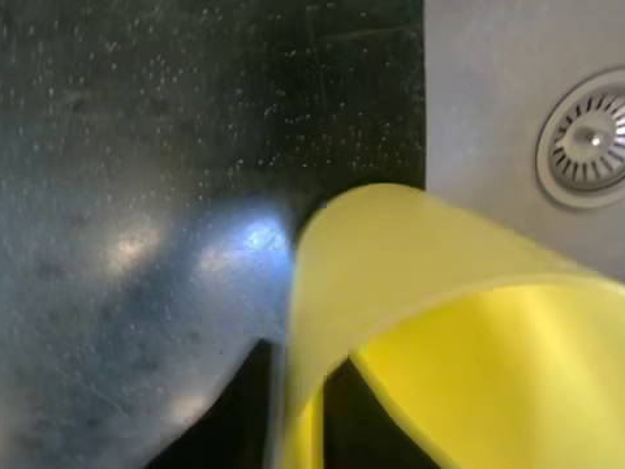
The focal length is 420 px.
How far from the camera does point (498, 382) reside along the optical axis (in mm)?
135

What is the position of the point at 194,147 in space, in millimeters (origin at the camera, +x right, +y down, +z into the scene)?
(-38, -28, 134)

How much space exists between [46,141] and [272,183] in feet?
0.241

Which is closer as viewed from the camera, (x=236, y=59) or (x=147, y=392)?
(x=236, y=59)

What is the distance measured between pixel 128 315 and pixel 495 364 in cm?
12.7

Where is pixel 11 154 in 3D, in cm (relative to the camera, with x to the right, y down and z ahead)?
(-9.6, -2.6, 12.6)

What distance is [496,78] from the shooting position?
5.58 inches

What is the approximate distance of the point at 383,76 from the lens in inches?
5.33

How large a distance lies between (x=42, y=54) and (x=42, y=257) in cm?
6.6

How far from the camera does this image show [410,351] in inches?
5.79

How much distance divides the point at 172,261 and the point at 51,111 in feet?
0.200

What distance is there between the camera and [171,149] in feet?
0.437

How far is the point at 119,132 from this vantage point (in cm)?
12.9

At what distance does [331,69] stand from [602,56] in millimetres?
89

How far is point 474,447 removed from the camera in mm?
127

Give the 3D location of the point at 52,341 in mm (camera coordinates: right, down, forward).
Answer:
(-98, 41, 150)

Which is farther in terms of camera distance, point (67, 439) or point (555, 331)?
point (67, 439)

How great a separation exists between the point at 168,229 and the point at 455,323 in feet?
0.336

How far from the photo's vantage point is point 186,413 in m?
0.170

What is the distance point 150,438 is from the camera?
0.172 metres
